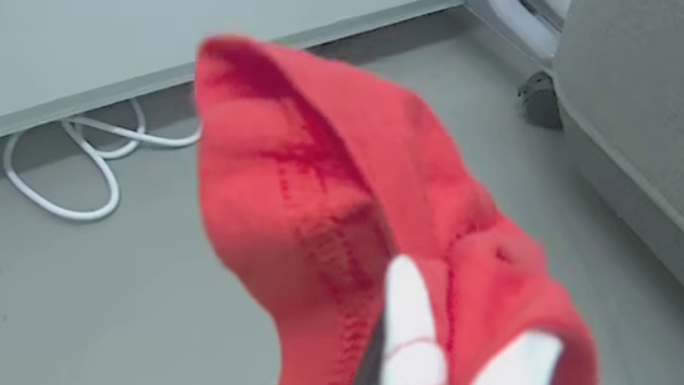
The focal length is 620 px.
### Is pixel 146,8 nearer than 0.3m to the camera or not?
No

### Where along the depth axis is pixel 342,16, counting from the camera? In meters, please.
0.681m

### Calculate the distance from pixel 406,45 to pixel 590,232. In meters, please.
0.341m

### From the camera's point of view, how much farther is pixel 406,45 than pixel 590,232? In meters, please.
0.205m

